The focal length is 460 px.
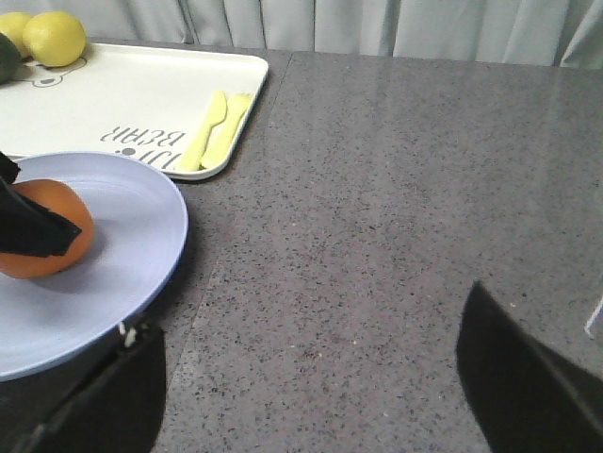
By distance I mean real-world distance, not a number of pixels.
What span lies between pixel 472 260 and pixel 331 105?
10.64 inches

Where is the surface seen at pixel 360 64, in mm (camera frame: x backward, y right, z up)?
(-642, 85, 208)

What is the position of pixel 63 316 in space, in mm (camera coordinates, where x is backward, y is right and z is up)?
(-333, -167, -72)

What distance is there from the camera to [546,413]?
7.8 cm

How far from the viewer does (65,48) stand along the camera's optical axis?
0.592 metres

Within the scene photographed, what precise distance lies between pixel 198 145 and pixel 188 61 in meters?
0.212

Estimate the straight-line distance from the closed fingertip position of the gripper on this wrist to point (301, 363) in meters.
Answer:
0.199

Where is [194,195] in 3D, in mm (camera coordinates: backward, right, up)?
(-433, -97, 18)

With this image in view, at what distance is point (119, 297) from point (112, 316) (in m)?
0.018

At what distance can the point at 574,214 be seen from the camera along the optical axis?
415 millimetres

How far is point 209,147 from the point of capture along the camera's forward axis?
0.476 m

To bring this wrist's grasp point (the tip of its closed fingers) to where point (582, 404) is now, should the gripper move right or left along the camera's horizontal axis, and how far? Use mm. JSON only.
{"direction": "right", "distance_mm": 40}

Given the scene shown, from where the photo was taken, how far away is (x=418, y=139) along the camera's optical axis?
0.505 meters

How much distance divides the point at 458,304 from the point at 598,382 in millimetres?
275

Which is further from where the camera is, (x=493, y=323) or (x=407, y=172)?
(x=407, y=172)

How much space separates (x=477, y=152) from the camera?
1.598 ft

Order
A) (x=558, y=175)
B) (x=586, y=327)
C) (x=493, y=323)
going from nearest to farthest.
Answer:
1. (x=493, y=323)
2. (x=586, y=327)
3. (x=558, y=175)

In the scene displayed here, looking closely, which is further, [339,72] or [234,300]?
[339,72]

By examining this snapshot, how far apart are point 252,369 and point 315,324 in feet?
0.177

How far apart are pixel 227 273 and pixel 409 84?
14.79 inches

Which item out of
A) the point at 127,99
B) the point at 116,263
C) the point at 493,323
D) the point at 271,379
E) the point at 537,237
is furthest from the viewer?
the point at 127,99

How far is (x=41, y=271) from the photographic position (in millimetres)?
329

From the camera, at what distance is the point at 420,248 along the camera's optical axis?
383 mm

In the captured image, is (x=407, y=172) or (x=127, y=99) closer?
(x=407, y=172)

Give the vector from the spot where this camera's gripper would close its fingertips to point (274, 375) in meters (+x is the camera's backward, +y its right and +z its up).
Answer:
(-0.182, -0.018, -0.070)

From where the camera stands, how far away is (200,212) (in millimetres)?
415

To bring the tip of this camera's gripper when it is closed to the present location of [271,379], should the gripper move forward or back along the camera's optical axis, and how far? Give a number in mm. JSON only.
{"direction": "forward", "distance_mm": 180}
